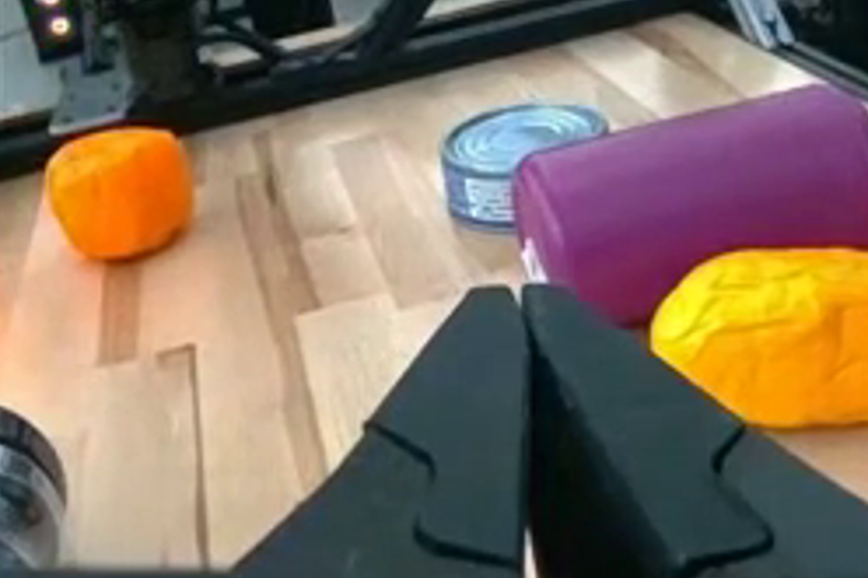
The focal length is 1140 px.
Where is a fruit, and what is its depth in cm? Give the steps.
Location: (120, 190)
Edges: (43, 194), (190, 194)
Span in pixels = 190 - 43 = 147 px
Physical span ≈ 7.3 cm
Distance from the camera = focal length * physical span / span in pixels = 1140 * 7.3 / 147 = 56.6 cm
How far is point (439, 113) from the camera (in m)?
0.700
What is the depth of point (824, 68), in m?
0.662
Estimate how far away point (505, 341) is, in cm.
9.0
